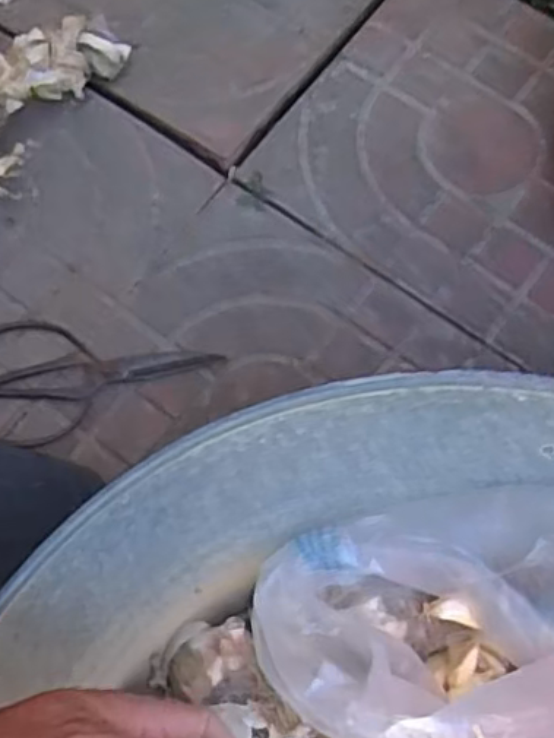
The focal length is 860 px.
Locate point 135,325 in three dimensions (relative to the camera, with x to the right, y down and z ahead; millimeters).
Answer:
(-114, -33, 676)

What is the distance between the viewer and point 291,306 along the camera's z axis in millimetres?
692

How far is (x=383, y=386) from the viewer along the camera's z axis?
1.531 ft

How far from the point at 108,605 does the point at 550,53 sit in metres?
0.605

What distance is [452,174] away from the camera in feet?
2.450

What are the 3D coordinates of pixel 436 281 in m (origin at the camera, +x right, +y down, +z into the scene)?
(0.123, -0.067, 0.710)

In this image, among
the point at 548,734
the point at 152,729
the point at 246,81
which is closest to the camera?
the point at 152,729

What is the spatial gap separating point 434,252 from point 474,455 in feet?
0.811

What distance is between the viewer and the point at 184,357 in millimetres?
663

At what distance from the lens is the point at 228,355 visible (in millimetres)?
674

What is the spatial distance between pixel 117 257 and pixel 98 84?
6.34 inches

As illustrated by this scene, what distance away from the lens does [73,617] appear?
467 mm

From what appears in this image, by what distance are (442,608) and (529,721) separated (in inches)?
5.55

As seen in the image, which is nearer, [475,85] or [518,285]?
[518,285]

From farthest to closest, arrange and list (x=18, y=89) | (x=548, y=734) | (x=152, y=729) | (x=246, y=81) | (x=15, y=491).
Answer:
(x=246, y=81) > (x=18, y=89) > (x=15, y=491) > (x=548, y=734) > (x=152, y=729)

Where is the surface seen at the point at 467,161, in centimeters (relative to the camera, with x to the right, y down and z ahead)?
(15.3, -16.8, 75.2)

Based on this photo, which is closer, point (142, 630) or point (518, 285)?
point (142, 630)

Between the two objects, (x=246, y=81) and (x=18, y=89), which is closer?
(x=18, y=89)

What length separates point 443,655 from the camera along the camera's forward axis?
0.560m

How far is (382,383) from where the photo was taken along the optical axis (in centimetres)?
46.5

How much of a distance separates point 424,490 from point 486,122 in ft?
1.220

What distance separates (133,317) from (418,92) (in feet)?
1.037

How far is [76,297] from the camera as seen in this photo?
684 mm
